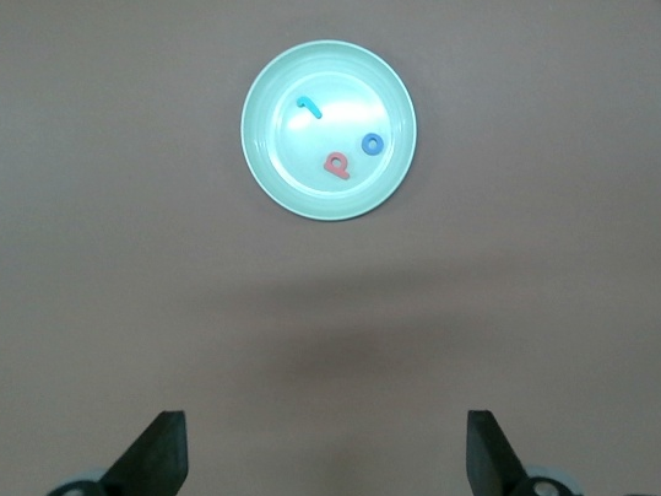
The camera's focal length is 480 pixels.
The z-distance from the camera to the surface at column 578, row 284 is 57 centimetres.
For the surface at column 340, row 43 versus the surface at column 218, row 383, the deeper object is the surface at column 218, row 383.
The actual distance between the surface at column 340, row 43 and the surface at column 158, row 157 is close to 25 centimetres.
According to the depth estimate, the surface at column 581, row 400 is 59 centimetres from the camera.
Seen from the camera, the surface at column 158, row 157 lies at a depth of 57 centimetres.
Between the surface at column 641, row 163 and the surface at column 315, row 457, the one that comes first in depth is the surface at column 641, row 163.
